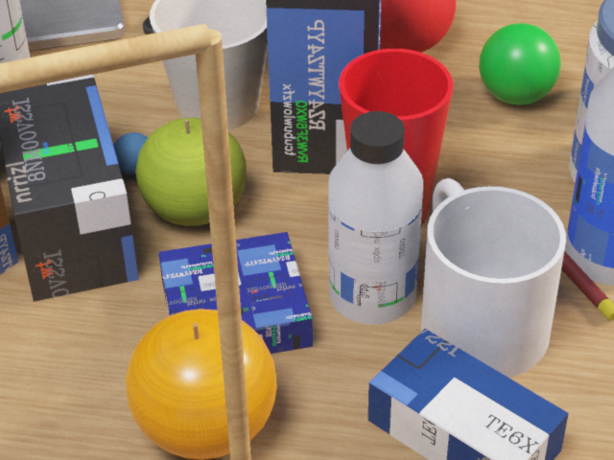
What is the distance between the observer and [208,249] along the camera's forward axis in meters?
0.843

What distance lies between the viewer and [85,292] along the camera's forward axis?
0.855 meters

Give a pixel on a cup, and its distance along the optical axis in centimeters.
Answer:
[236,56], 90.9 centimeters

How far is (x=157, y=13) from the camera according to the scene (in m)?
0.936

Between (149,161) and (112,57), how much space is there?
1.519 ft

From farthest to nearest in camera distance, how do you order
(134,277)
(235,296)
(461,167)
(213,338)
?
1. (461,167)
2. (134,277)
3. (213,338)
4. (235,296)

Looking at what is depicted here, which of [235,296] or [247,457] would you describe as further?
[247,457]

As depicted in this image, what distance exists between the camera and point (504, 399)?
0.747 m

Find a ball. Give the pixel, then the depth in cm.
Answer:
(520, 63), 93.9 cm

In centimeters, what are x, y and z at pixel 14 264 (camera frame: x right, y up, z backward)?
(-18.4, -2.1, -87.2)

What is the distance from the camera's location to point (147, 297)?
2.795 ft

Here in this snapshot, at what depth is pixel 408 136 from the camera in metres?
0.817

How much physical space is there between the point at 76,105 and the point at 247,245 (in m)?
0.140

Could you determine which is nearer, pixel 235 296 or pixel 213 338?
pixel 235 296

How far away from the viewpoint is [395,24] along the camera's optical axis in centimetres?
97.5

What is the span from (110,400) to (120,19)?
0.354 meters

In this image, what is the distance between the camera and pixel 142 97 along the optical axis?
99.2cm

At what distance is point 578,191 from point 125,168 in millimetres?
294

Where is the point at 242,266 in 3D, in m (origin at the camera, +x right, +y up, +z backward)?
(-0.039, -0.022, -0.832)
